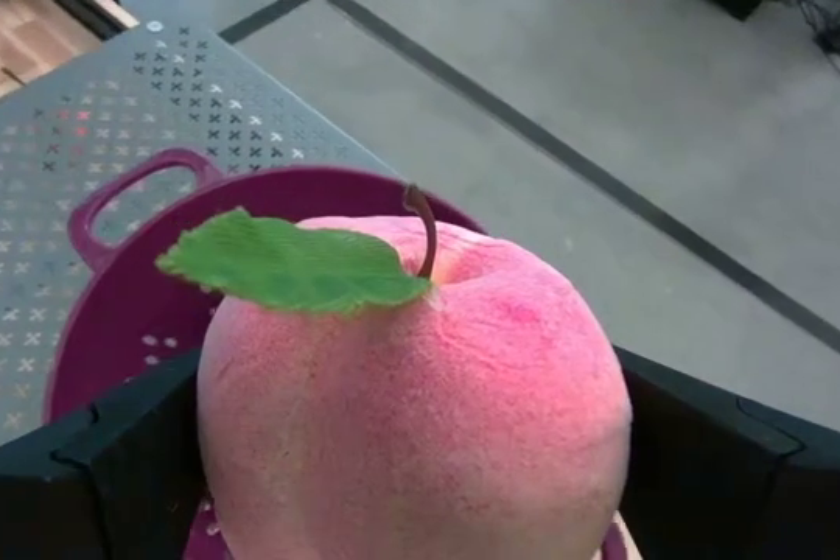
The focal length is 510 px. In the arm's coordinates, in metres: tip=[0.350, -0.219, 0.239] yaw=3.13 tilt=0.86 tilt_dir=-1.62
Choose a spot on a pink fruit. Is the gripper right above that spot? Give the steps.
Pink fruit: pixel (414, 425)
Going straight down, the gripper lands at: (411, 364)
Offset right in the image: about -0.006 m
Offset up in the image: about -0.021 m
Image right, in the arm's axes = (cos(yaw), sin(yaw)) = (cos(3.13), sin(3.13)) = (-1.000, 0.012)
Image up, in the arm's axes = (-sin(yaw), cos(yaw)) = (-0.012, -1.000)
Move = offset right * image right + offset up * image up = -0.006 * (-1.000, 0.012) + (-0.021) * (-0.012, -1.000) = (0.006, 0.021) m
New position = tip + move = (0.350, -0.219) + (0.006, 0.021) = (0.356, -0.198) m
Length of the move = sqrt(0.006^2 + 0.021^2) = 0.022 m
Lined up (within 0.02 m)? 0.022 >= 0.02, so no
